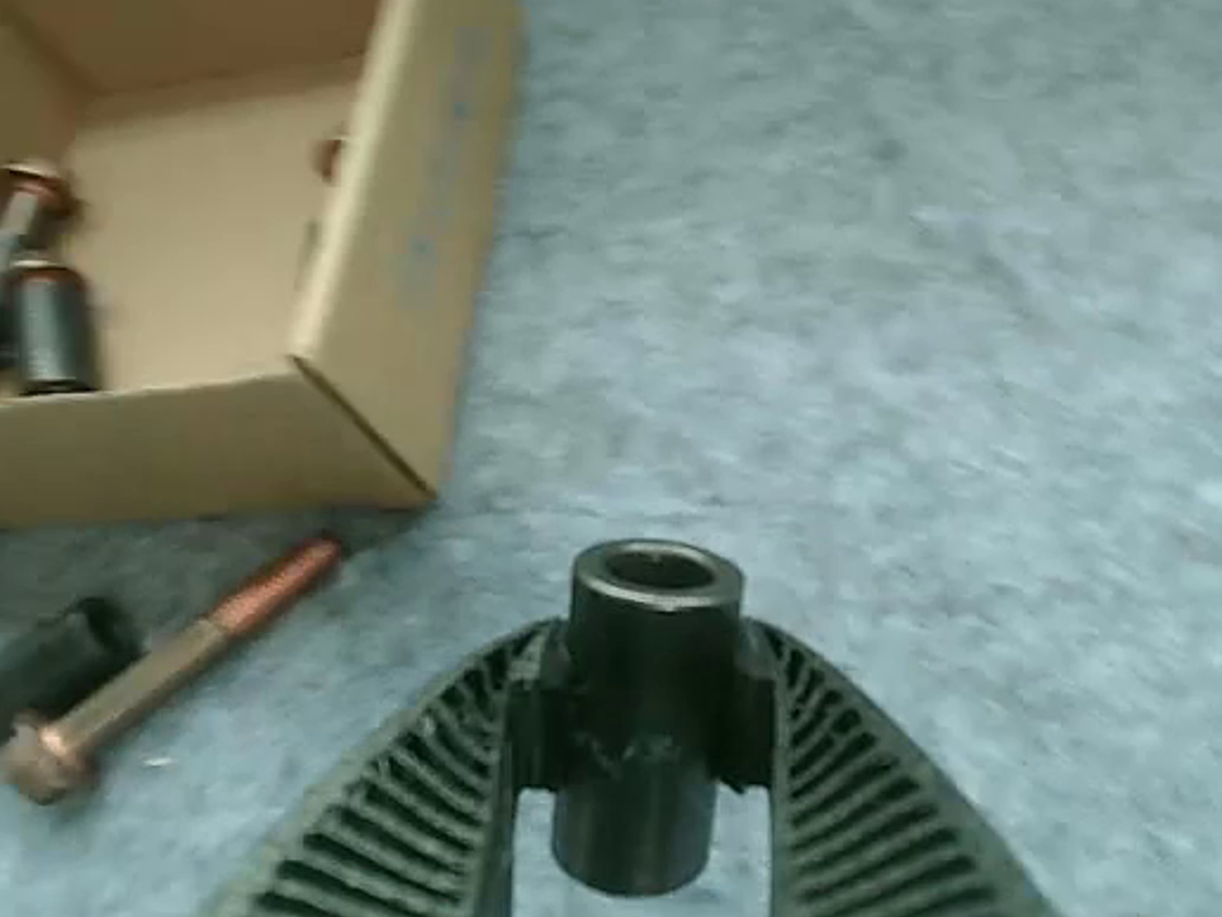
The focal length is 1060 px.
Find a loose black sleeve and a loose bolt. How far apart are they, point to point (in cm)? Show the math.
Loose black sleeve: at (29, 676), depth ≈ 21.6 cm
Loose bolt: at (159, 669), depth ≈ 21.6 cm
Gap across the image ≈ 2.7 cm
Depth gap = 21.6 − 21.6 = 0.0 cm
Straight-line distance = √(gap across the image² + depth gap²) = √(2.7² + 0.0²) = 2.7 cm
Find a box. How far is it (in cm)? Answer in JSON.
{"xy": [434, 157], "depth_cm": 23.8}
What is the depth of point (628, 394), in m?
0.234
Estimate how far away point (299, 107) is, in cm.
30.7
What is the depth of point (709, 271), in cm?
24.6
